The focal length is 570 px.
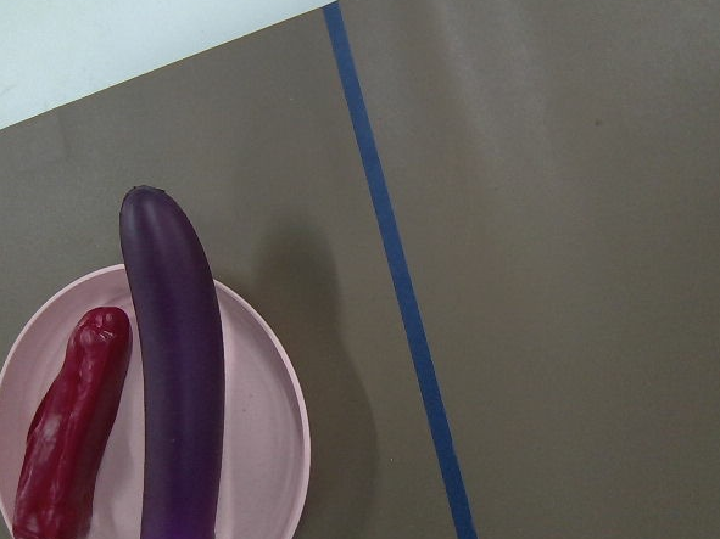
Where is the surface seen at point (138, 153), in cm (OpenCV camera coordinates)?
(-14.1, -7.4, 36.1)

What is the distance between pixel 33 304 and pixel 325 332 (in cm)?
20.2

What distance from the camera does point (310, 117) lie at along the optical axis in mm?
333

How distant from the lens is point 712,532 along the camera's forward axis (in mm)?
269

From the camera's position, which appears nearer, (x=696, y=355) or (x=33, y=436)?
(x=696, y=355)

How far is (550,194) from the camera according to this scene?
297mm

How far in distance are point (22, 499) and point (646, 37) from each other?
1.367 feet

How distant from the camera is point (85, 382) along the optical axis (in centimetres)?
32.2

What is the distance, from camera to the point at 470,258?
30.5 centimetres

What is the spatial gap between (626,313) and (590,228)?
4.7cm

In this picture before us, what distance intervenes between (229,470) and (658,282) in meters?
0.255

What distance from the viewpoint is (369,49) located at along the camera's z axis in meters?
0.326

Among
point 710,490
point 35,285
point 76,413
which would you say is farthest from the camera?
point 35,285

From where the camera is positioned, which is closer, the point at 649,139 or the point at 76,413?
the point at 649,139

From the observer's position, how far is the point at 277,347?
298 millimetres

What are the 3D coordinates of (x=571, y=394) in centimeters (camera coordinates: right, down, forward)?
(10.9, 6.4, 28.9)

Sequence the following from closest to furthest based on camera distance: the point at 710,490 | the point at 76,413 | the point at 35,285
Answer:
the point at 710,490, the point at 76,413, the point at 35,285

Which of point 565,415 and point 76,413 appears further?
point 76,413

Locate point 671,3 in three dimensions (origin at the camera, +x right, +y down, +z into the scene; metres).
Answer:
(0.161, -0.138, 0.287)

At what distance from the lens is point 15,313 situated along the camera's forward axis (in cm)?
37.7

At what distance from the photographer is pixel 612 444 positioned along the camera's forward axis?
0.283m

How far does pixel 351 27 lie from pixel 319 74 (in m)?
0.033

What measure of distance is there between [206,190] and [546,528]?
0.880 feet
